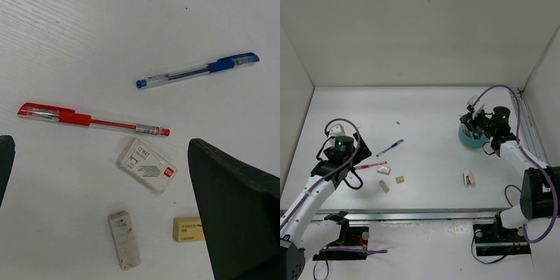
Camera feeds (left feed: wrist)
What's the grasp width for the grey eraser @ (124, 239)? (in m) Reply in plain English. -> A grasp on the grey eraser @ (124, 239) requires a jaw opening of about 0.021m.
I need to know which is nearer the camera, the desk @ (24, 17) or the tan eraser @ (189, 229). Reply in plain English. -> In the comparison between the desk @ (24, 17) and the tan eraser @ (189, 229), the closer to the camera is the desk.
Okay, and how long is the grey eraser @ (124, 239)? (in m) Reply in plain English. -> The real-world length of the grey eraser @ (124, 239) comes to approximately 0.056m.
What's the range from the camera to the blue pen @ (195, 72)? (in m) Reply in plain English. -> From the lens, the blue pen @ (195, 72) is about 0.303m away.
